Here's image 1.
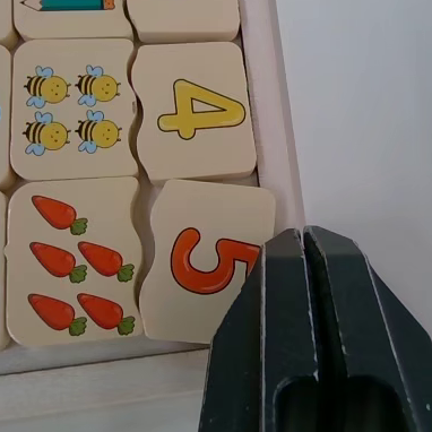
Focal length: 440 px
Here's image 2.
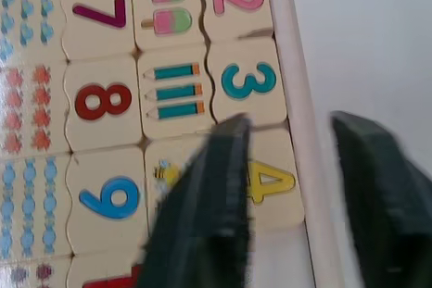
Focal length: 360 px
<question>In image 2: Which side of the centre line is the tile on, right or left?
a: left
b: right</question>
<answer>a: left</answer>
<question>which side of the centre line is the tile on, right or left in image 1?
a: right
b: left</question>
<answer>b: left</answer>
